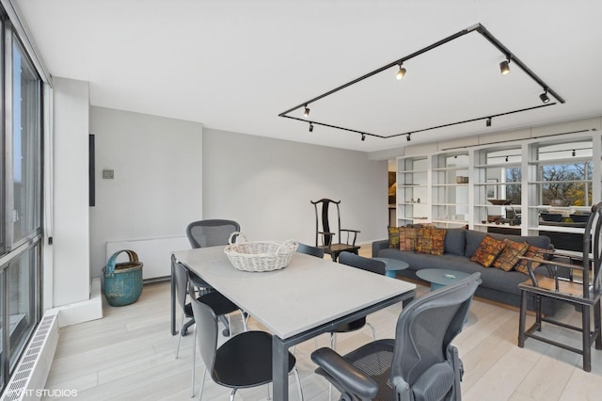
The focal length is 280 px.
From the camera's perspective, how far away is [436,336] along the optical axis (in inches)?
39.2

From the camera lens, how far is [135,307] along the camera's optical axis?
3168 millimetres

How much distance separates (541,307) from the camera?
2.68 m

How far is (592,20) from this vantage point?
1.78 metres

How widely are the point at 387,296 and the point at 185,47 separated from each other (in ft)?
7.46

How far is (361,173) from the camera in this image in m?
7.10

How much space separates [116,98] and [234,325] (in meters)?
2.96

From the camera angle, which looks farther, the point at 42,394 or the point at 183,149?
the point at 183,149

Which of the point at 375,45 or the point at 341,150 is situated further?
the point at 341,150

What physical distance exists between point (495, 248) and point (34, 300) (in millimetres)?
4932

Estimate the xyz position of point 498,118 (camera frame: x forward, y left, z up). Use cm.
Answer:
(403, -288, 120)

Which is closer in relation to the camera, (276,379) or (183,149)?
(276,379)

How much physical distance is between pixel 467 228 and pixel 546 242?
7.06ft

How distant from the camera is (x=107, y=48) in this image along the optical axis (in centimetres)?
219

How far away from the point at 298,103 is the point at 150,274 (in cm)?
309

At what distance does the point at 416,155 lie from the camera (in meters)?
6.02

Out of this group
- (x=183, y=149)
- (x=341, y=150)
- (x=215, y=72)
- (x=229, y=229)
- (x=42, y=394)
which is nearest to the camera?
(x=42, y=394)

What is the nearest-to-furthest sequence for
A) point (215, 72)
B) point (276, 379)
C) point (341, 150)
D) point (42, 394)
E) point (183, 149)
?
1. point (276, 379)
2. point (42, 394)
3. point (215, 72)
4. point (183, 149)
5. point (341, 150)

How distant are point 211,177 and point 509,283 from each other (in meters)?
4.36

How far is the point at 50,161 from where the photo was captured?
2.65 metres

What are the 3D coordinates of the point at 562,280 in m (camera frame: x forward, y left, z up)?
(2.43, -2.31, -0.71)

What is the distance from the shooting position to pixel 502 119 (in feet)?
13.4

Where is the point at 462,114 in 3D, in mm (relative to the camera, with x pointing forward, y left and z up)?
(3832, -2241, 1196)
